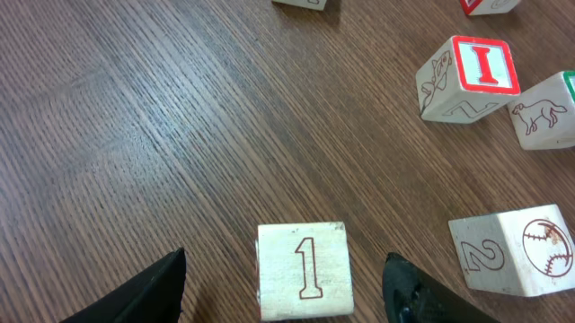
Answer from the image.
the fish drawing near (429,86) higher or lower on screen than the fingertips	higher
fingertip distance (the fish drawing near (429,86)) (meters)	0.116
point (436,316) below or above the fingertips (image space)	below
